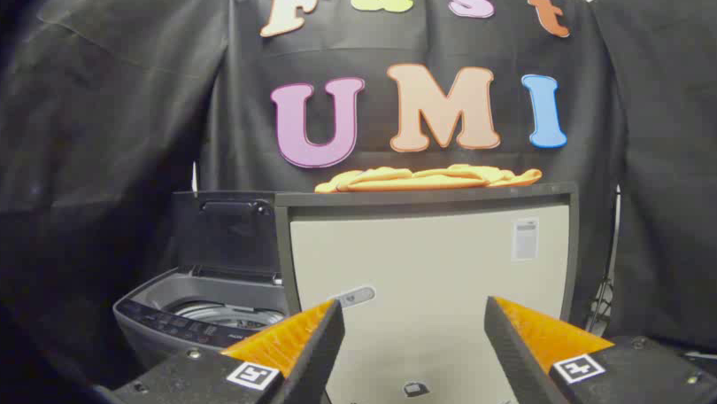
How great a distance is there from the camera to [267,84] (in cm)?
86.1

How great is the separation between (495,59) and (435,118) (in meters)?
0.344

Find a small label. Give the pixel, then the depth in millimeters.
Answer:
(525, 239), 317 millimeters

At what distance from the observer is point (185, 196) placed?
24.77 inches

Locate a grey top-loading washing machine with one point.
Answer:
[199, 319]

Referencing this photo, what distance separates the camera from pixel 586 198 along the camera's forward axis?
0.804m

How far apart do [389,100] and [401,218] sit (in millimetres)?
598

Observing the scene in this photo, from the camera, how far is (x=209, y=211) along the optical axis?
626 mm

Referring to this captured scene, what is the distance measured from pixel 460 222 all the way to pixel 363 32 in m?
0.829

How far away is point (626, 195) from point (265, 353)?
1.280m

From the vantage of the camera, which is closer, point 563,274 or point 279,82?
point 563,274

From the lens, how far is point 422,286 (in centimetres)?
32.4

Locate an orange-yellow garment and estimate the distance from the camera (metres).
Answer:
(429,178), 0.323 metres

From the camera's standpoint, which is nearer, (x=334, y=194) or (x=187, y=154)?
(x=334, y=194)

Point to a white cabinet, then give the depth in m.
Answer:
[429,314], 0.326 m

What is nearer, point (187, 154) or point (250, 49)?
point (187, 154)

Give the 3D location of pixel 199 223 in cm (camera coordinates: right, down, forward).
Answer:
(-39.1, 6.5, 63.1)

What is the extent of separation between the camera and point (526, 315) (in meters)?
0.109

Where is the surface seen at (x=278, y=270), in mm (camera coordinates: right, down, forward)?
(-190, 180, 640)

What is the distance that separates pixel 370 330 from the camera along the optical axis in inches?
12.91

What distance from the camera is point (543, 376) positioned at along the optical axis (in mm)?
61
